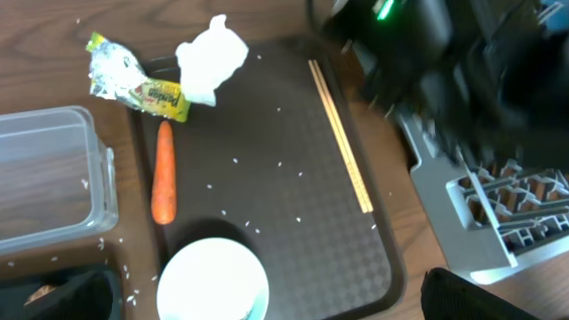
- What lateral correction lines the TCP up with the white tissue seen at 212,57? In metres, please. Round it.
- left: 0.08 metres
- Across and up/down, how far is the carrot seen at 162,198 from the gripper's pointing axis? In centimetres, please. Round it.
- left: 13 centimetres; down: 13 centimetres
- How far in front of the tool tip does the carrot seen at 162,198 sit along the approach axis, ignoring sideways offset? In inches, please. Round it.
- 10 inches
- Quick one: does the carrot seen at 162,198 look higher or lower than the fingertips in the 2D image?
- higher
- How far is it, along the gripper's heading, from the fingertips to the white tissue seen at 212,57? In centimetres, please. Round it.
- 41 centimetres
